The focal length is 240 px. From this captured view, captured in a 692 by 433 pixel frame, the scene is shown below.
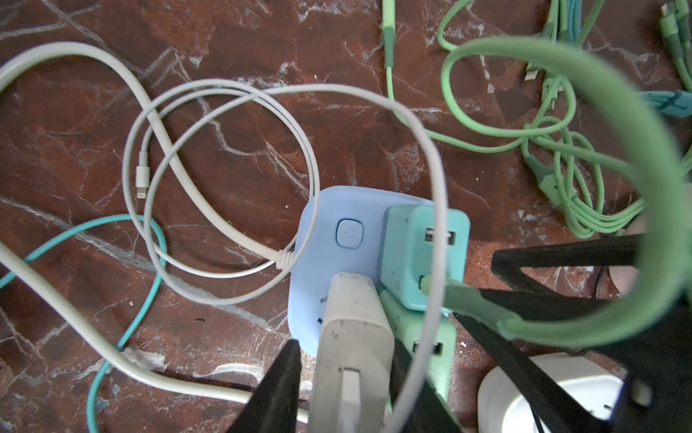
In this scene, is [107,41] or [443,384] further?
[107,41]

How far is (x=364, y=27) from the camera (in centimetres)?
16.8

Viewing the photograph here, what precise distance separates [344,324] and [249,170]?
122 mm

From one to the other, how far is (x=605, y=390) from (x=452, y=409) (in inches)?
3.92

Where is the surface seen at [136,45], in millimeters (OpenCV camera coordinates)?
(-133, -102, 155)

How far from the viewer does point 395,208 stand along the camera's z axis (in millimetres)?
123

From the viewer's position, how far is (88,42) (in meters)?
0.153

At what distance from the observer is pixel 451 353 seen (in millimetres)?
101

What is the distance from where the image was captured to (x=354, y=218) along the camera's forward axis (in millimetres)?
141

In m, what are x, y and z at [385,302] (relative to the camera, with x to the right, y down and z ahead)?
(0.020, 0.039, 0.117)

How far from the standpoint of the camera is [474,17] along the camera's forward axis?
0.175m

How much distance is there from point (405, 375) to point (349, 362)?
0.019 meters

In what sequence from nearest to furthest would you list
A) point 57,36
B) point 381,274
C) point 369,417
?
point 369,417, point 381,274, point 57,36

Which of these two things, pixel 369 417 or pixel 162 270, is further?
pixel 162 270

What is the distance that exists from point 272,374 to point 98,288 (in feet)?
0.529

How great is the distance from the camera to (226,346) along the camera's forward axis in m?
0.167

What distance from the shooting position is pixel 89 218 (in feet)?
0.513

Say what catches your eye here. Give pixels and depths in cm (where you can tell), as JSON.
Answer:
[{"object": "thin white cable", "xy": [220, 92]}, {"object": "white plug", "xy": [353, 337], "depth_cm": 8.2}, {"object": "blue socket", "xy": [359, 202], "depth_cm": 14.0}, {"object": "light green plug", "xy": [408, 318], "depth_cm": 10.1}, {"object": "thick green cable", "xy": [636, 112]}, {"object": "teal plug", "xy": [412, 254], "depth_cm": 9.8}]
